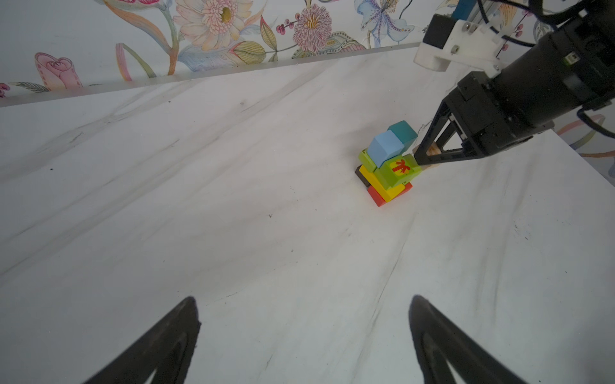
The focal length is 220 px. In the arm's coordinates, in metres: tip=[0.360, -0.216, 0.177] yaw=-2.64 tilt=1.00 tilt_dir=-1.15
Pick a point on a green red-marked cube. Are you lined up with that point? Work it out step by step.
Green red-marked cube: at (399, 168)
Spot straight below the gripper: (283, 318)
Error right in the picture ≈ 0.136 m
Error up in the picture ≈ 0.152 m
Picture right, in the arm's axes = (cos(yaw), sin(yaw)) = (cos(-2.64), sin(-2.64)) = (-0.877, -0.481)
Picture up, in the arm's axes = (-sin(yaw), cos(yaw)) = (0.481, -0.877)
Move = error right × picture right + error up × picture up = 0.136 × (-0.877, -0.481) + 0.152 × (0.481, -0.877) = (-0.046, -0.199) m
New position = tip + move = (0.360, -0.216) + (-0.046, -0.199) = (0.314, -0.415) m
Length of the move = √((-0.046)² + (-0.199)²) = 0.204 m
Lined up (within 0.02 m)? 0.204 ≥ 0.02, so no
